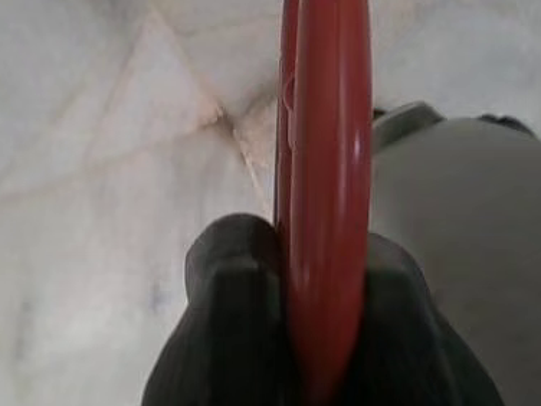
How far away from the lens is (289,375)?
2.46 inches

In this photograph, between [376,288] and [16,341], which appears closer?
[376,288]

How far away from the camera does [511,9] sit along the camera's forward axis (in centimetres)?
57.6

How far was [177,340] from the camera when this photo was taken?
0.218 ft

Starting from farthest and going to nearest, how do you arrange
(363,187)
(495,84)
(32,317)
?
1. (32,317)
2. (495,84)
3. (363,187)

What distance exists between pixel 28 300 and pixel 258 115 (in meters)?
0.35

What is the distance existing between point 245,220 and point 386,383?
32mm

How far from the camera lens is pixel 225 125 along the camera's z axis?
24.41 inches

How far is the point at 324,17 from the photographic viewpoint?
0.06 metres

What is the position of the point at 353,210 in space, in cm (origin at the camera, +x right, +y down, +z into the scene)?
(0.9, 0.1, 6.2)

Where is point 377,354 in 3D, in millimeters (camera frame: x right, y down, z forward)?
(11, 16, 61)

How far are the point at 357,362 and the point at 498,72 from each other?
58.7 cm

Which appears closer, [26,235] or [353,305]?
[353,305]

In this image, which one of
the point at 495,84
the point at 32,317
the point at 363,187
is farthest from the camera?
the point at 32,317

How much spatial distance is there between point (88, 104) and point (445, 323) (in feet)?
1.97

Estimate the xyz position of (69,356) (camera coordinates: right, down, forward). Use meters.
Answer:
(-0.241, 0.184, 0.691)

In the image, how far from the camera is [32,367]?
2.280ft

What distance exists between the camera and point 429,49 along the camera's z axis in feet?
1.93

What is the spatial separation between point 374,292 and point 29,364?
721 mm

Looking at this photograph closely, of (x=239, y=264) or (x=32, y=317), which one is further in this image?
(x=32, y=317)

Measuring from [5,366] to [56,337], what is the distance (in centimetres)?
8.1

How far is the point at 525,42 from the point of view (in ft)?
1.91

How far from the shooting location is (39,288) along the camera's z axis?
670 mm
